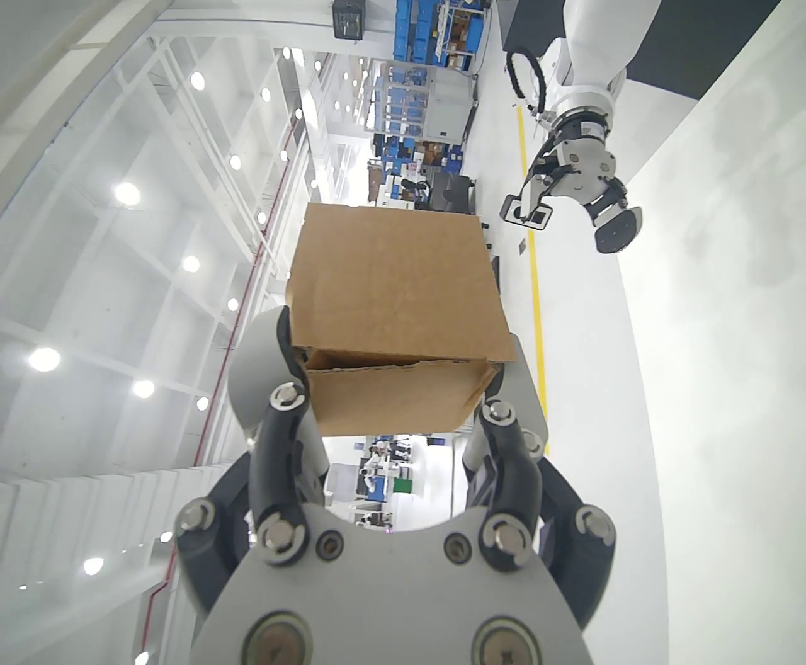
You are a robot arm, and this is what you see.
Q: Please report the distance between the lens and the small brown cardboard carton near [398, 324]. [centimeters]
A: 10.3 centimeters
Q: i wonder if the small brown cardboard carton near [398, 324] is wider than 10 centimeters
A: no
